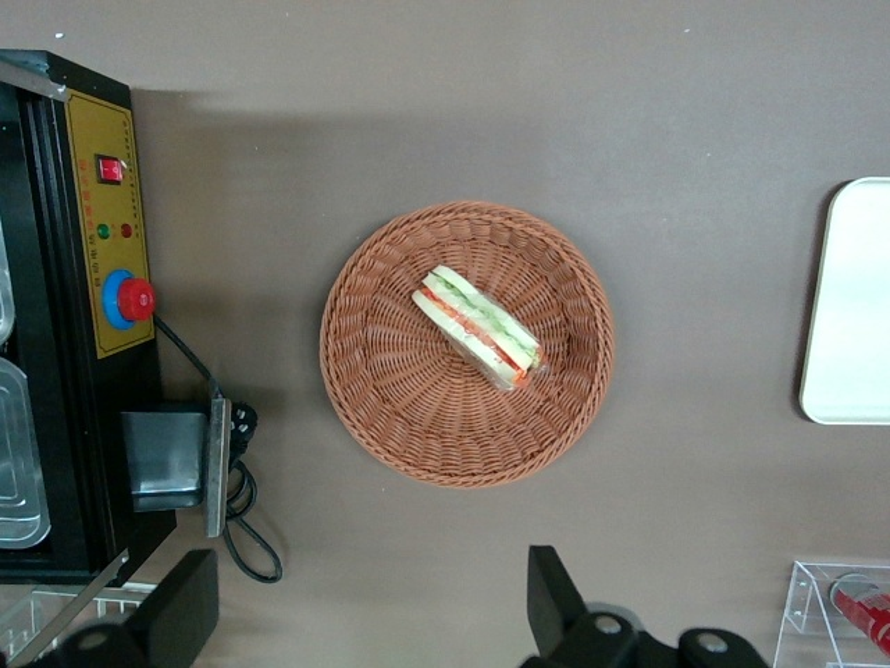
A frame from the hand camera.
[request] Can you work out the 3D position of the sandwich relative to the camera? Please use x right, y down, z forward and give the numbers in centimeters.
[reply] (2.6, -1.2, 48.9)
